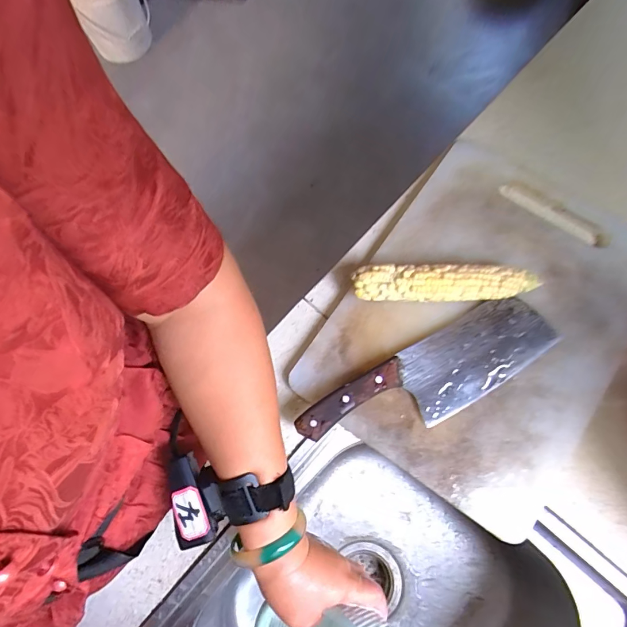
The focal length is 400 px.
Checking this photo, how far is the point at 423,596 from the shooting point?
54.1 centimetres

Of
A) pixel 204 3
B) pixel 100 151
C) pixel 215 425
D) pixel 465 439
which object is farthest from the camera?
pixel 204 3

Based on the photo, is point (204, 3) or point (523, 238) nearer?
point (523, 238)

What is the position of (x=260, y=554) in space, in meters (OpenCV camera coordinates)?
(-0.039, 0.178, 0.284)

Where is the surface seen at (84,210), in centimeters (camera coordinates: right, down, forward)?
(-9.3, -4.2, 16.7)

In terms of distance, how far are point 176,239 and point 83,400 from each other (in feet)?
0.308

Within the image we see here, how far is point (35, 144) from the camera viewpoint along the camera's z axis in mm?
141

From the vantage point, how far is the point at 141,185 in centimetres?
19.2

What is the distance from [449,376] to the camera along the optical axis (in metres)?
0.425

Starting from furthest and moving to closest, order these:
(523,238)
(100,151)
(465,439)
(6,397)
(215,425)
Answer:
(523,238), (465,439), (215,425), (100,151), (6,397)

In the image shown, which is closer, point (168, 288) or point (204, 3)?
point (168, 288)

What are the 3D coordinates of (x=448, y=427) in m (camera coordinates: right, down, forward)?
(0.144, 0.122, 0.413)

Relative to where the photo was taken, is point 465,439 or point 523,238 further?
point 523,238

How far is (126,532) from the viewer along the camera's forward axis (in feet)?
1.011

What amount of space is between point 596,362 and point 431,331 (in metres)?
0.188

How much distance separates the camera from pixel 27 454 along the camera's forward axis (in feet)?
0.504

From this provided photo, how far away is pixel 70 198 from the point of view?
161 millimetres

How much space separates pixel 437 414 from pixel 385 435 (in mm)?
60

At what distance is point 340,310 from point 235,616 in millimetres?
426

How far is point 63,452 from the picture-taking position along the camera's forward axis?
0.561 feet

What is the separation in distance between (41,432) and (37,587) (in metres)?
0.142

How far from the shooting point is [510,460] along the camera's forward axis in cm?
40.6

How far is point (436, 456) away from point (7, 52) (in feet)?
1.395
